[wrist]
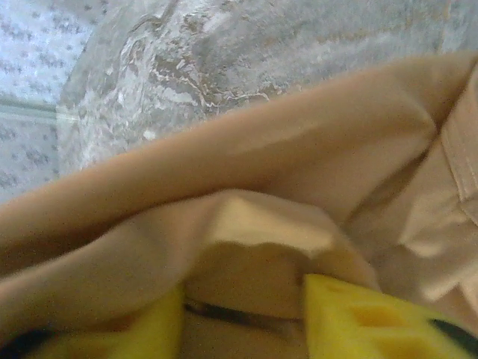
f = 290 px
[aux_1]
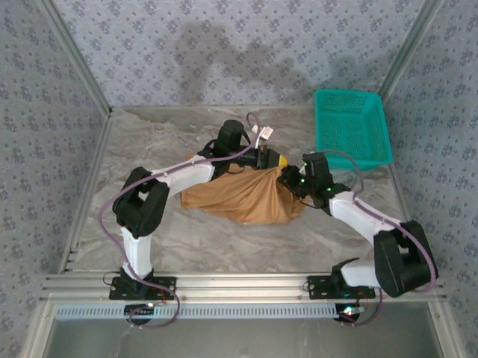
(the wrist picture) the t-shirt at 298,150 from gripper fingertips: 53 mm.
